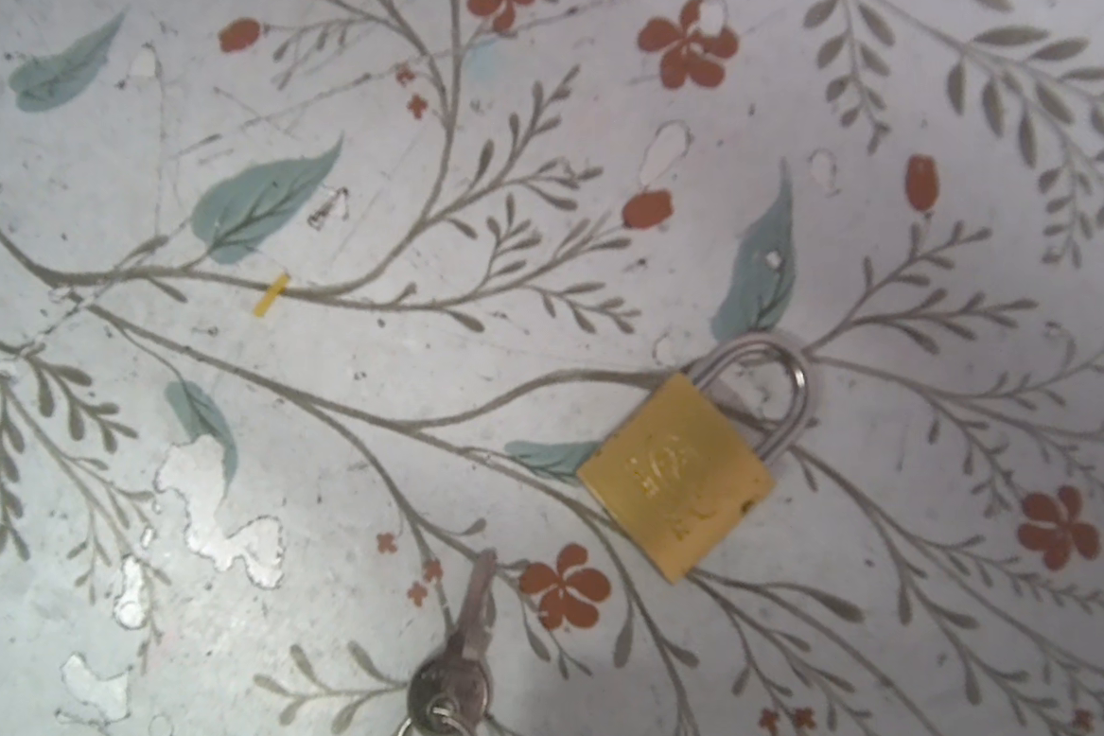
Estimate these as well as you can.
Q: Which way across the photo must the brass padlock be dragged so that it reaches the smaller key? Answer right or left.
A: Left.
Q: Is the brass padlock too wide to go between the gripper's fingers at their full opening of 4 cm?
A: No.
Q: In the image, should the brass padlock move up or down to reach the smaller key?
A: Down.
